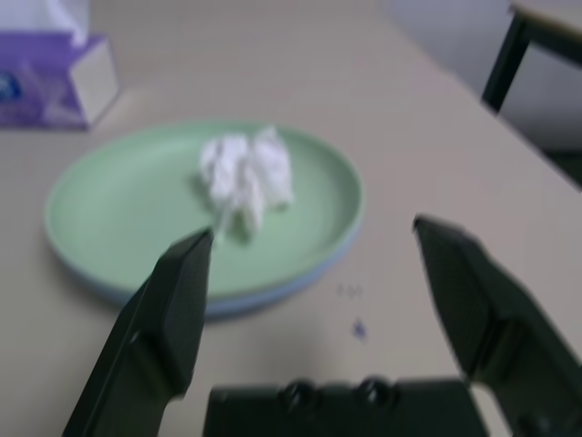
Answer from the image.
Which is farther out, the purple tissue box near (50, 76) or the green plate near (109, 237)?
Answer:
the purple tissue box
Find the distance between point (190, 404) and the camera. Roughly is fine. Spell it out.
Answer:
fifteen centimetres
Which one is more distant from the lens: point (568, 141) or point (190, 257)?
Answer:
point (568, 141)
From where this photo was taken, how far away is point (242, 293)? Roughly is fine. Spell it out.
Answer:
seventeen centimetres
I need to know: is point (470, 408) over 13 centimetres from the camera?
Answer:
no
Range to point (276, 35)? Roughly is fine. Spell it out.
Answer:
fifty-four centimetres
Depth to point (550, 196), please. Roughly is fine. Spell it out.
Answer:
twenty-eight centimetres
